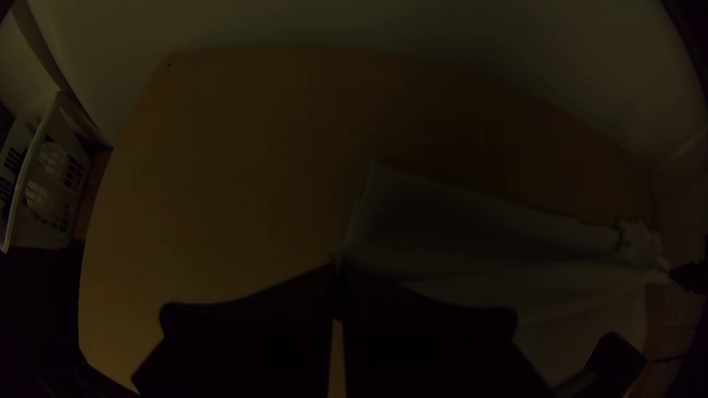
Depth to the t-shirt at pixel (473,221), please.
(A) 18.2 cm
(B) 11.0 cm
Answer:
(A)
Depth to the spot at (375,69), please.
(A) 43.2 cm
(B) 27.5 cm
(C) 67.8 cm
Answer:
(B)
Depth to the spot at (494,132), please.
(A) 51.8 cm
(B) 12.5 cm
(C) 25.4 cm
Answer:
(C)
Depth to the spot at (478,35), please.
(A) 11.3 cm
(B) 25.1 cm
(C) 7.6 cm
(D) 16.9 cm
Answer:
(B)
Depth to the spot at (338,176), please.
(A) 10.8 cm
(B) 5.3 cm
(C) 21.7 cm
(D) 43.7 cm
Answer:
(C)
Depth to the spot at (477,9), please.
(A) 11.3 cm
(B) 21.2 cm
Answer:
(B)
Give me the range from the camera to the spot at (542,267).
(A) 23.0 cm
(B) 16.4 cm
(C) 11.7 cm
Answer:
(B)
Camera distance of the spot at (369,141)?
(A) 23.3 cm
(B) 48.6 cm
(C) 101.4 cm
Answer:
(A)
